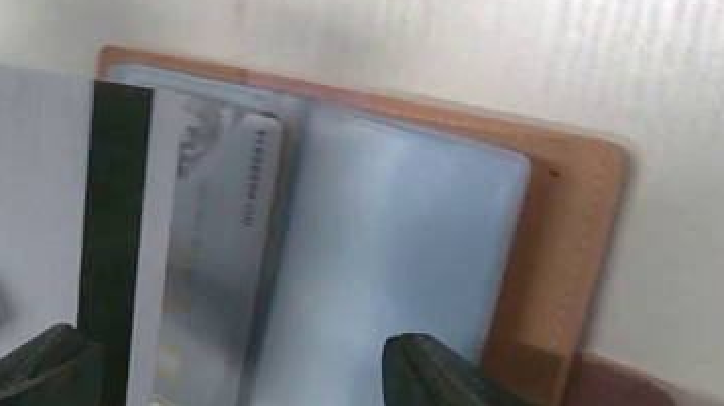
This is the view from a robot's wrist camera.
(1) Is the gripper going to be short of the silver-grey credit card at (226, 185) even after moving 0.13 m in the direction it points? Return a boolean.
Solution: False
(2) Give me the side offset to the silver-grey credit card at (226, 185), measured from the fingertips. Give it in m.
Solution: 0.004 to the left
